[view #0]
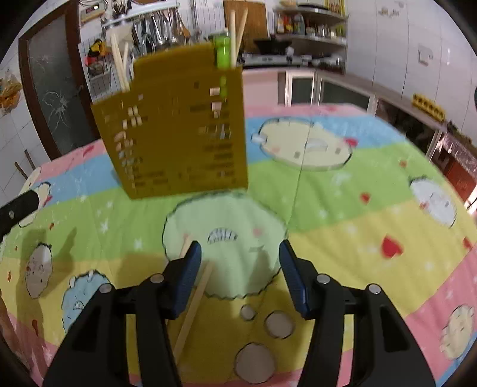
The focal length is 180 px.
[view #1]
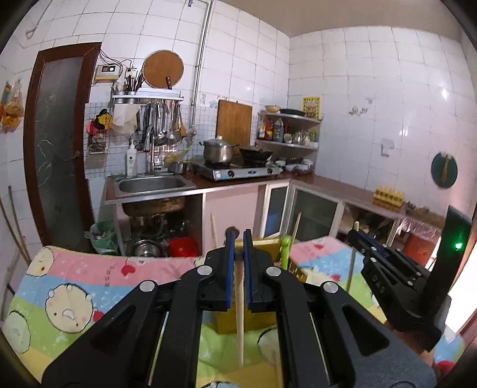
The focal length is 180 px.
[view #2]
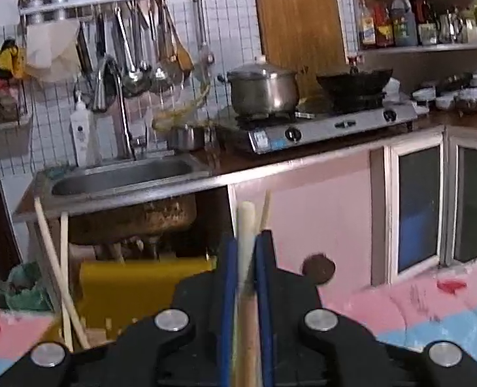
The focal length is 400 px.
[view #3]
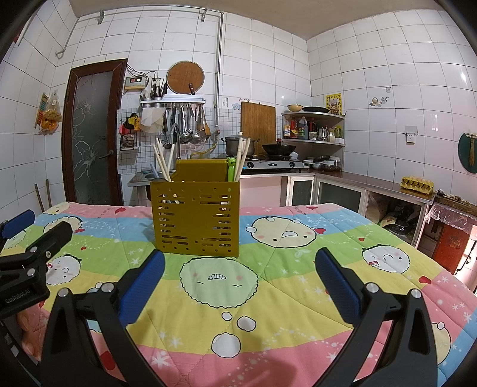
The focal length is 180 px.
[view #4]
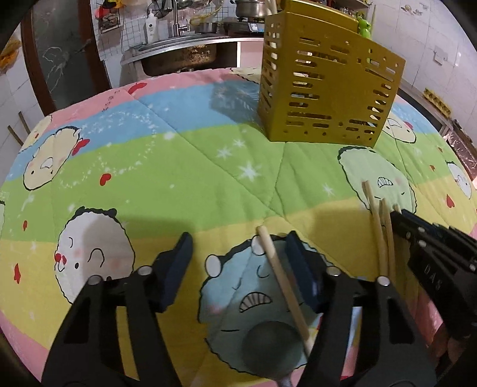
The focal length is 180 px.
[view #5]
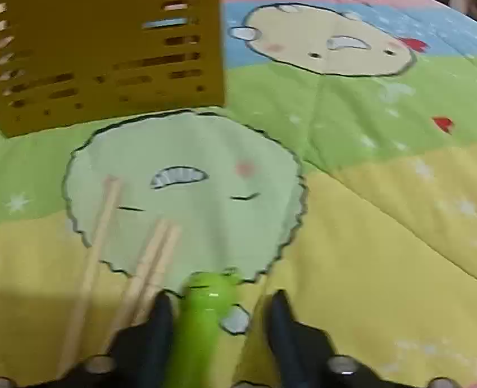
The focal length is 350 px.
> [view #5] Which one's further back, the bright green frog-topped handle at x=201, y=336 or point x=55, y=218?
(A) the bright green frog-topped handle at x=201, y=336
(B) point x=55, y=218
B
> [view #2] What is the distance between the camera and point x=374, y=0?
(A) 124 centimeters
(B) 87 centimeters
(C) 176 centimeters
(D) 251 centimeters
C
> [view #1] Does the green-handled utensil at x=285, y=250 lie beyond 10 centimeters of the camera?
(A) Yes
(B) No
A
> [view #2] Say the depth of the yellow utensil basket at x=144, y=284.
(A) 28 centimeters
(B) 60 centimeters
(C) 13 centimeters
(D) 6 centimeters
A
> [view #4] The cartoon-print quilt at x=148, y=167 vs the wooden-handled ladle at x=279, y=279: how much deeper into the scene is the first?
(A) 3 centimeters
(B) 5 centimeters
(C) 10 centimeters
B
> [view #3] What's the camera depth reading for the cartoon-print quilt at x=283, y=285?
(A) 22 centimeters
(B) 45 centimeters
A
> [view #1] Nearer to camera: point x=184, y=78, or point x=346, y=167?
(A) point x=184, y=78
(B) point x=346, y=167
A
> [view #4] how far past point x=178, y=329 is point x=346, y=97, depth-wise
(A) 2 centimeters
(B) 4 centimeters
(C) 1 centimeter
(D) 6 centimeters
D
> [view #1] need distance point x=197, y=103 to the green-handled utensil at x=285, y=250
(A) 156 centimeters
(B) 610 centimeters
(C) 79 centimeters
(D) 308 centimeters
A
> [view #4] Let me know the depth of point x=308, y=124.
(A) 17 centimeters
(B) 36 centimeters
A
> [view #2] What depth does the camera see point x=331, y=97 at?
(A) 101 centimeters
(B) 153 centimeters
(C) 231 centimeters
B
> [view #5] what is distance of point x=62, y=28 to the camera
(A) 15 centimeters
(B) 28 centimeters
A
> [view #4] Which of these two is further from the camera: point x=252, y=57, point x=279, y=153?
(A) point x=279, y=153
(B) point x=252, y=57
B
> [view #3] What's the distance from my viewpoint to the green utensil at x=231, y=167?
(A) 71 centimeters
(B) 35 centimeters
B
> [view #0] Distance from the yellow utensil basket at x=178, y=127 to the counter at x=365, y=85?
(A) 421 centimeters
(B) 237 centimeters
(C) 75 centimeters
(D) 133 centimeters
D
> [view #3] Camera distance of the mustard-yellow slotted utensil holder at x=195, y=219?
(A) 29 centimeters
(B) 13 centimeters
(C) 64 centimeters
A
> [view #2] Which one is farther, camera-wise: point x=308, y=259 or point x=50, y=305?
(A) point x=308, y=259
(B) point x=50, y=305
A
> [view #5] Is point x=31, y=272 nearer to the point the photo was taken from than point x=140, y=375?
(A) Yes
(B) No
B
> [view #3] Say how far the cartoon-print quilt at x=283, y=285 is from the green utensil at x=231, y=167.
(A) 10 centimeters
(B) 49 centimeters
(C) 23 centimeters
C
